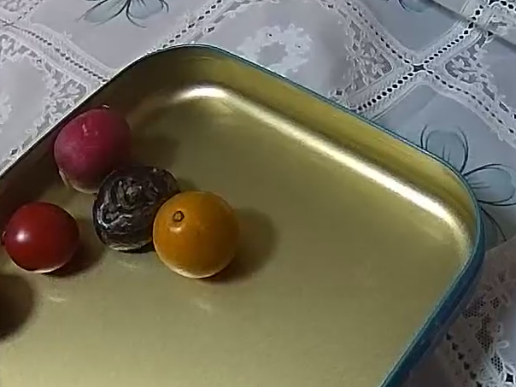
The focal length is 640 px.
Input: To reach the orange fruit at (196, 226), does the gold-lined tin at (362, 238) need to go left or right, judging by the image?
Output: Left
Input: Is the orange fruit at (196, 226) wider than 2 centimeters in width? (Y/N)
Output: Y
